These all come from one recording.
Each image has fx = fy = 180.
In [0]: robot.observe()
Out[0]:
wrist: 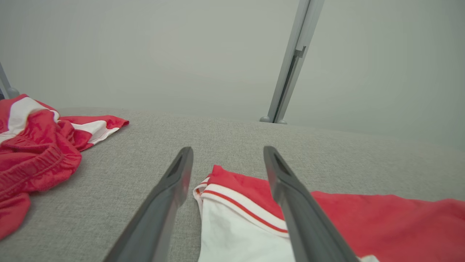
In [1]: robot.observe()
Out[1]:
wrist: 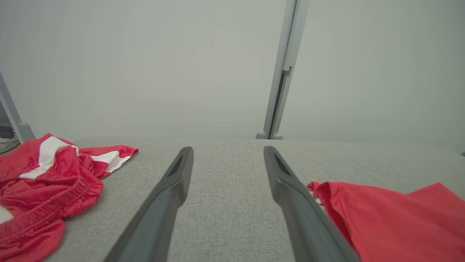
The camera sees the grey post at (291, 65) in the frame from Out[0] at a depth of 61.4 cm.
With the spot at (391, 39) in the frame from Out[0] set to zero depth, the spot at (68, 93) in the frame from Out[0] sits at 8.9 cm.
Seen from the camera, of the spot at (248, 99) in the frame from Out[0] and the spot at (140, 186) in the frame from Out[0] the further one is the spot at (248, 99) in the frame from Out[0].
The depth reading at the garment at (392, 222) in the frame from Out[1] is 18.0 cm.
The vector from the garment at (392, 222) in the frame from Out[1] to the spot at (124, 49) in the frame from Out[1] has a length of 76.6 cm.
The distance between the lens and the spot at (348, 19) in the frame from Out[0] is 52.0 cm.
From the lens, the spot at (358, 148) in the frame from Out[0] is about 33.4 cm away.
